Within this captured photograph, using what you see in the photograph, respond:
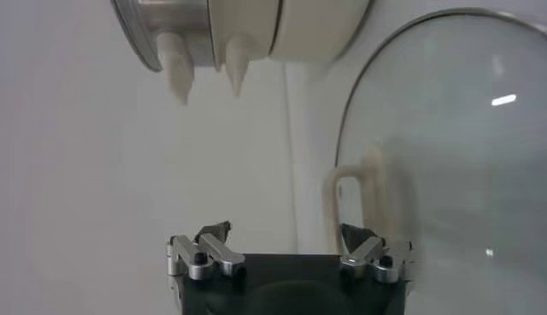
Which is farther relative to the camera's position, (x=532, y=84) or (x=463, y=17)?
(x=463, y=17)

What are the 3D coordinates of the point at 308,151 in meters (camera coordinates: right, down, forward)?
(0.058, -0.013, 0.490)

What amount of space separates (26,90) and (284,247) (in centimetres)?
60.6

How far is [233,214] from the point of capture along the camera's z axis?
0.595m

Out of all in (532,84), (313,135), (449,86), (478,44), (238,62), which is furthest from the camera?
(313,135)

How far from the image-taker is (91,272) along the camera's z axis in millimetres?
557

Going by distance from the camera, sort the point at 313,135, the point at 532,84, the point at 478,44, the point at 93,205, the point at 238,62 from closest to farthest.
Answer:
the point at 532,84
the point at 478,44
the point at 238,62
the point at 313,135
the point at 93,205

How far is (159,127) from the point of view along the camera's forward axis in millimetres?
579

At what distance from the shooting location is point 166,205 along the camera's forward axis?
1.897ft

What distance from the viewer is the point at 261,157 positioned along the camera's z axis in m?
0.604

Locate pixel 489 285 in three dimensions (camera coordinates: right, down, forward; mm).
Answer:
(126, 74, 163)

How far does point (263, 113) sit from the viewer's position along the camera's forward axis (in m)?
0.607

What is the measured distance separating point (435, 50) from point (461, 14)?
0.026m

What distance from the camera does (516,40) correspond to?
0.139 m

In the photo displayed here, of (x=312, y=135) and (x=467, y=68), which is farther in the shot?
(x=312, y=135)

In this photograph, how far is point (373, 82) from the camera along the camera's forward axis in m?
0.267

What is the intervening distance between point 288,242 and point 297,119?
0.264m

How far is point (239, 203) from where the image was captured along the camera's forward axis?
1.958 feet

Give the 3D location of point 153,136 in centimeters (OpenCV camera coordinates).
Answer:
(-25.0, -4.5, 57.7)

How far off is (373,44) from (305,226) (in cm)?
36.5

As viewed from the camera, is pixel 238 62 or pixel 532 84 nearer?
pixel 532 84

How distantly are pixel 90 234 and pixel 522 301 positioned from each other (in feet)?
2.141

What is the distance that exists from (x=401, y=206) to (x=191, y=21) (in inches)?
9.81
